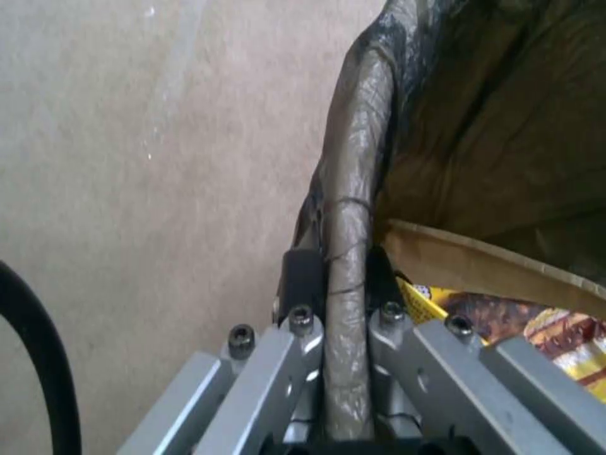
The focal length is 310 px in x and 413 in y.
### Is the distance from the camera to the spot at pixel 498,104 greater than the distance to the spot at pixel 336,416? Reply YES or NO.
YES

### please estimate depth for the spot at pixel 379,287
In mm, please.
about 111 mm

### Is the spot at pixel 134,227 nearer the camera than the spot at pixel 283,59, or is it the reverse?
the spot at pixel 134,227

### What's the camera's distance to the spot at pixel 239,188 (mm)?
about 466 mm

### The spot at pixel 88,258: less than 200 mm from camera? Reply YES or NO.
NO

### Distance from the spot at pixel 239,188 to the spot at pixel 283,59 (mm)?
about 220 mm

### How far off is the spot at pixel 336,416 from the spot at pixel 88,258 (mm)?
about 435 mm

